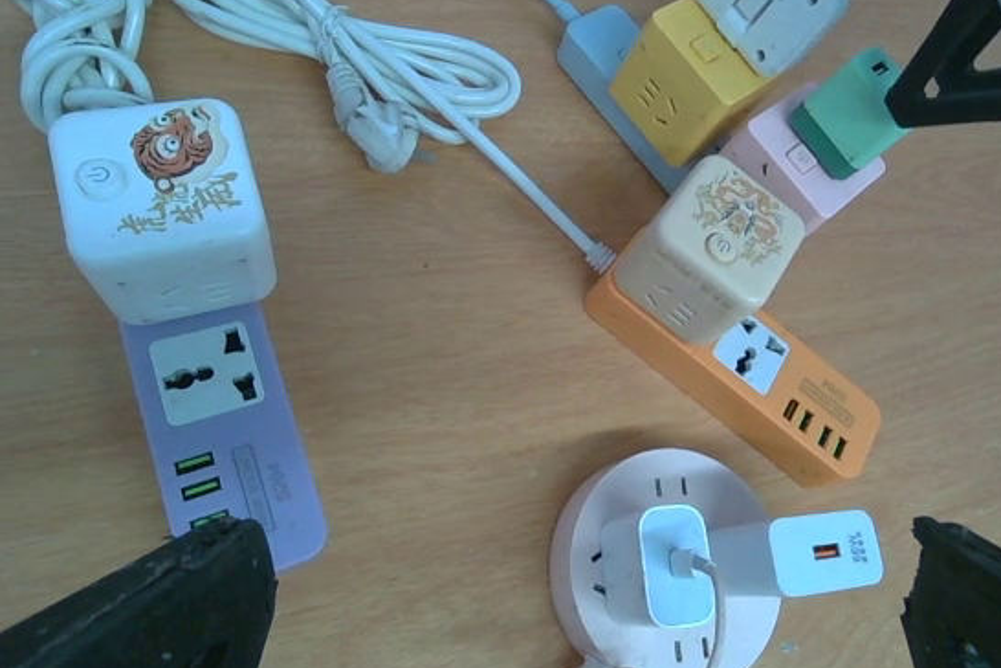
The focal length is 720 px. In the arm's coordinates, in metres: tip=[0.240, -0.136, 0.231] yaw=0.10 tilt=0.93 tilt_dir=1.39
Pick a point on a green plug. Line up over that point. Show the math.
Green plug: at (846, 123)
Going straight down, the gripper lands at: (389, 605)
Gap right in the image ≈ 0.161 m
Gap up in the image ≈ 0.198 m
Image right, in the arm's axes = (cos(yaw), sin(yaw)) = (cos(0.10), sin(0.10)) = (0.995, 0.100)
Image up, in the arm's axes = (-sin(yaw), cos(yaw)) = (-0.100, 0.995)
Move = gap right · image right + gap up · image up = 0.161 · (0.995, 0.100) + 0.198 · (-0.100, 0.995) = (0.140, 0.213) m
Target = tip + move = (0.240, -0.136) + (0.140, 0.213) = (0.380, 0.077) m
Distance to move = √(0.140² + 0.213²) = 0.255 m
Lined up already (within 0.02 m)? 0.255 ≥ 0.02, so no
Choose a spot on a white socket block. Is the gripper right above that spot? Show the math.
White socket block: at (706, 265)
Going straight down, the gripper lands at: (389, 605)
Gap right in the image ≈ 0.100 m
Gap up in the image ≈ 0.128 m
Image right, in the arm's axes = (cos(yaw), sin(yaw)) = (cos(0.10), sin(0.10)) = (0.995, 0.100)
Image up, in the arm's axes = (-sin(yaw), cos(yaw)) = (-0.100, 0.995)
Move = gap right · image right + gap up · image up = 0.100 · (0.995, 0.100) + 0.128 · (-0.100, 0.995) = (0.087, 0.137) m
Target = tip + move = (0.240, -0.136) + (0.087, 0.137) = (0.327, 0.001) m
Distance to move = √(0.087² + 0.137²) = 0.162 m
Lined up (within 0.02 m)? 0.162 ≥ 0.02, so no
